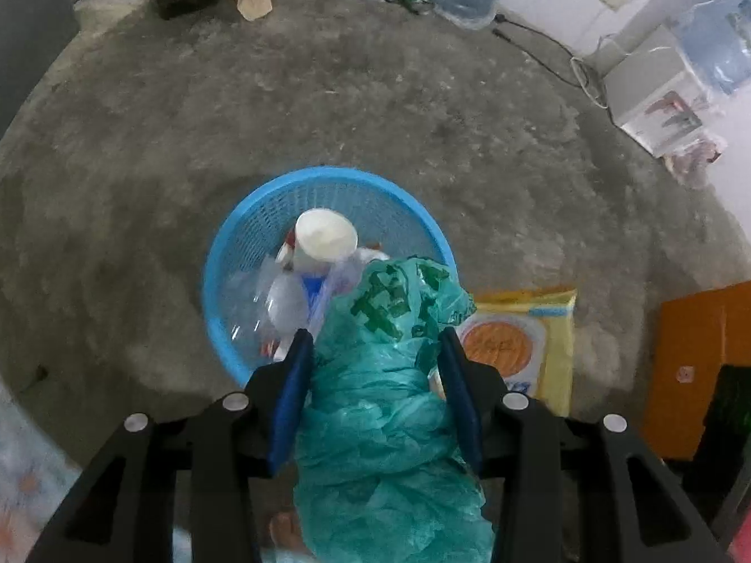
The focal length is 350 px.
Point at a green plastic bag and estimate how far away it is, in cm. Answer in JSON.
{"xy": [388, 499], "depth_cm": 7.8}
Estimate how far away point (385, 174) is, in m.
0.595
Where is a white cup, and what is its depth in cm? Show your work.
Pixel: (326, 236)
Edge pixels: (296, 241), (357, 244)
Span in the image = √((357 - 296)² + (244 - 241)²) = 61 px
Real span ≈ 6.9 cm
Depth = focal length · real span / span in the image = 350 · 6.9 / 61 = 39.6 cm
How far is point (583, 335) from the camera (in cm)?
61.5
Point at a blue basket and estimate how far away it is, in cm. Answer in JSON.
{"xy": [385, 216], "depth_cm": 38.7}
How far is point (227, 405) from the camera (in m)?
0.074
